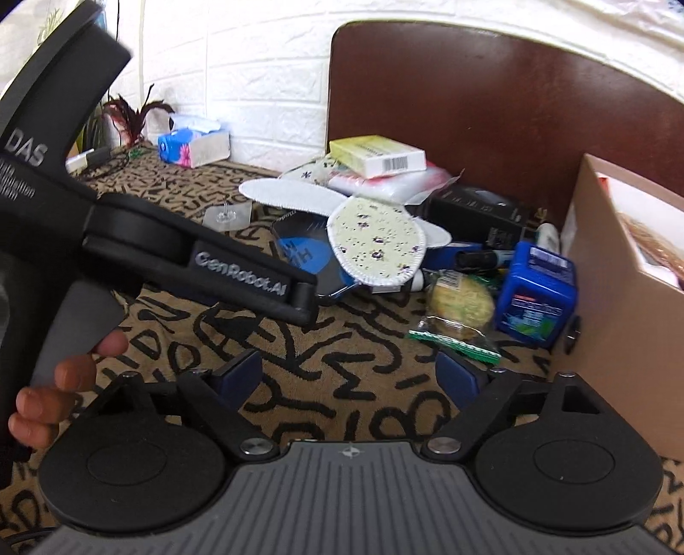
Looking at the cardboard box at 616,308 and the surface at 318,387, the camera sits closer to the cardboard box at 616,308.
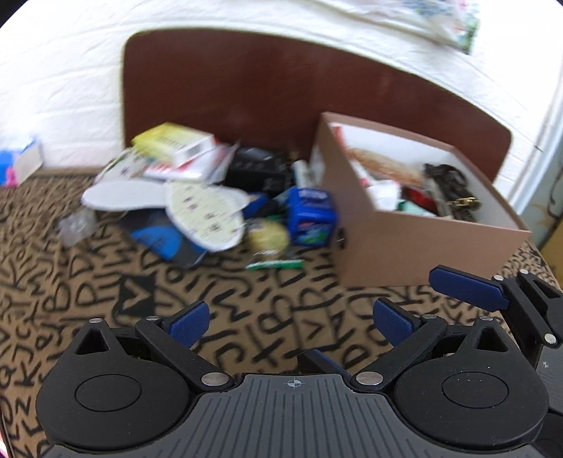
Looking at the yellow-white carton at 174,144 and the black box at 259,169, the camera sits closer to the yellow-white carton.
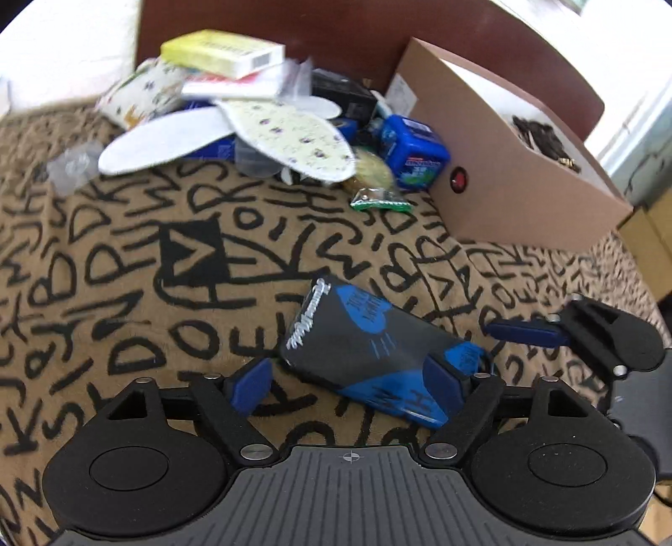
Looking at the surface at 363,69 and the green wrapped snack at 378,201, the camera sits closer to the green wrapped snack at 378,201.
